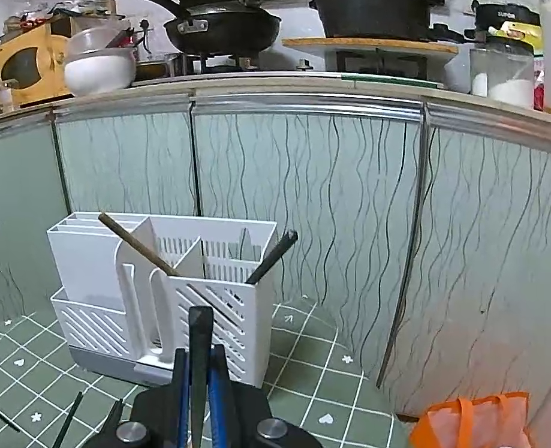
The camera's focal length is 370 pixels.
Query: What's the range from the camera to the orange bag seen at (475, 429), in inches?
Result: 21 in
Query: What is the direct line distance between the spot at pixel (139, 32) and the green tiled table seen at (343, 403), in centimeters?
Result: 147 cm
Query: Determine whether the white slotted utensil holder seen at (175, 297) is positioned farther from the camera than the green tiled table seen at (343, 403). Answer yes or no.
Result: no
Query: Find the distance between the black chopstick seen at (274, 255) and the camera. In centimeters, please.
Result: 26 cm
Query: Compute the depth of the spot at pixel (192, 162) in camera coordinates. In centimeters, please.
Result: 75 cm
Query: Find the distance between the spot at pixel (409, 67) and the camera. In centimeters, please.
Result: 82 cm
